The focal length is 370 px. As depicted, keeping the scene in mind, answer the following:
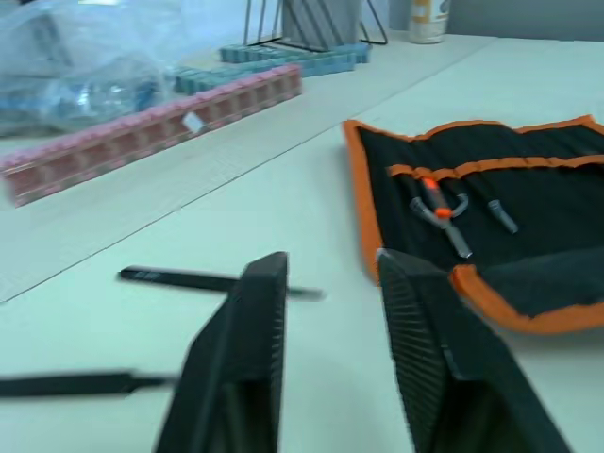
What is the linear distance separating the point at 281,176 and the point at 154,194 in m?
0.094

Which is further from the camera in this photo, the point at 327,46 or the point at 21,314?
the point at 327,46

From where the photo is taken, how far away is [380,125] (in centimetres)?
33.3

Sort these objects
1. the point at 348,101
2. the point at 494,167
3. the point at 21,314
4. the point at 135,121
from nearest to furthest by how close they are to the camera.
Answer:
the point at 21,314
the point at 494,167
the point at 135,121
the point at 348,101

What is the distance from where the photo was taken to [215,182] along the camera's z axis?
0.907 ft

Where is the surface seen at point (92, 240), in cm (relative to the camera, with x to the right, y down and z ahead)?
(-13.0, 1.0, 22.9)

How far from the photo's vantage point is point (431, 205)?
0.717 ft

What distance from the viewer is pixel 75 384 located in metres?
0.145

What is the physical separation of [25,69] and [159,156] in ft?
0.846

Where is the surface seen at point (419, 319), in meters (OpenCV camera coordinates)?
(0.021, 0.017, 0.067)

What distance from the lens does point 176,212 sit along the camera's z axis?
0.247 meters

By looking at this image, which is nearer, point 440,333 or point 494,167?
point 440,333

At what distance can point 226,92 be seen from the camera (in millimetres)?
361

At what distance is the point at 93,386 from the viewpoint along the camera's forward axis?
14.4 cm

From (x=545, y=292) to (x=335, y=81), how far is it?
1.224ft

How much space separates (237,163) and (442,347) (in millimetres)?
259

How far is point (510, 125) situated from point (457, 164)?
0.098 m

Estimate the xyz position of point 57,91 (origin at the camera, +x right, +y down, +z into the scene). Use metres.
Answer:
(-0.245, -0.133, 0.366)

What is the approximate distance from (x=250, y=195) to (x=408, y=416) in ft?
0.654

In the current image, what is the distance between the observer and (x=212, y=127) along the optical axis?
363 mm

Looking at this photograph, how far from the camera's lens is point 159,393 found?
0.459 feet

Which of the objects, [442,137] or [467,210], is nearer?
[467,210]

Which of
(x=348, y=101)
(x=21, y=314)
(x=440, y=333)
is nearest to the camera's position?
(x=440, y=333)
